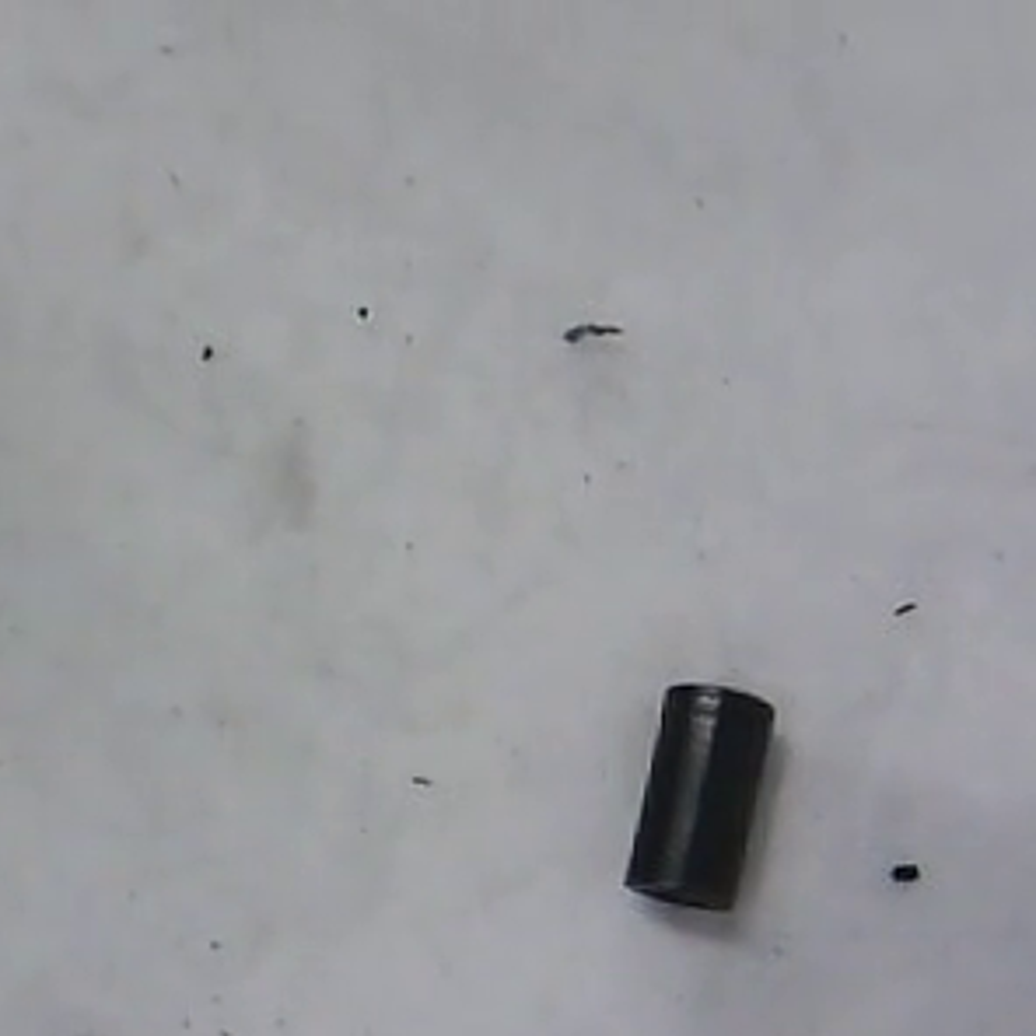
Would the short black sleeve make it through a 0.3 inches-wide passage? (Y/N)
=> N.
